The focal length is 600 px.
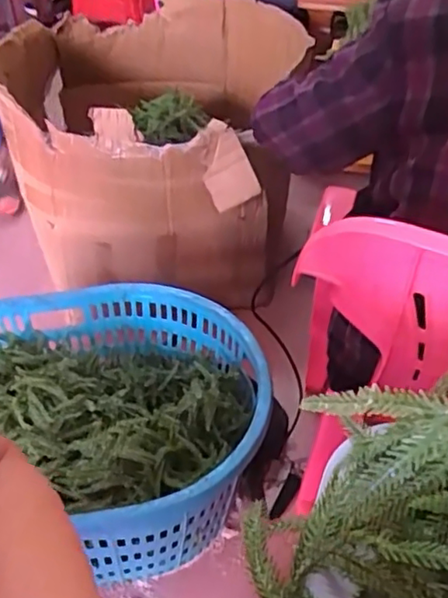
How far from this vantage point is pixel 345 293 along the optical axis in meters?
0.751

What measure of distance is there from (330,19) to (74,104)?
0.714 metres

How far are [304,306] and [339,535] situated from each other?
114.9cm

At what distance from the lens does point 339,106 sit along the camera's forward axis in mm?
758

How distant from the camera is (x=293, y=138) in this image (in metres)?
0.853

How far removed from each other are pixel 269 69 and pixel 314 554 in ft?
4.918

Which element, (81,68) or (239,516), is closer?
(239,516)

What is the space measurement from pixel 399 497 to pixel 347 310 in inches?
20.86

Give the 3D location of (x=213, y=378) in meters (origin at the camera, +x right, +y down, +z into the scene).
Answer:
(-0.017, 0.129, 0.950)

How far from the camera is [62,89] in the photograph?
67.99 inches

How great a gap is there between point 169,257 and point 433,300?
2.404 ft

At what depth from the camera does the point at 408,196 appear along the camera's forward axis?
0.691m

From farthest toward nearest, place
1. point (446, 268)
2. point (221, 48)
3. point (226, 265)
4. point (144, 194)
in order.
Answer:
point (221, 48) > point (226, 265) > point (144, 194) > point (446, 268)

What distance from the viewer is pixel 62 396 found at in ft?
2.762

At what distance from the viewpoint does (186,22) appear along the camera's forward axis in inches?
64.99

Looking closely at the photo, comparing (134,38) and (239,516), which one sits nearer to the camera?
(239,516)

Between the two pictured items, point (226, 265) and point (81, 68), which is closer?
point (226, 265)

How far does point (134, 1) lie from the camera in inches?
96.20

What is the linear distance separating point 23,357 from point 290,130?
55.8 centimetres

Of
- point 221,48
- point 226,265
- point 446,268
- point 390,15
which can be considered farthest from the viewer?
point 221,48

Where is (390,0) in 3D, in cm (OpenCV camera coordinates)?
(17.6, -31.4, 69.5)

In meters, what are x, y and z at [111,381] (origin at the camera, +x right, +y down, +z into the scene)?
(-0.188, 0.140, 0.993)

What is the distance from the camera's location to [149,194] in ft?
3.895
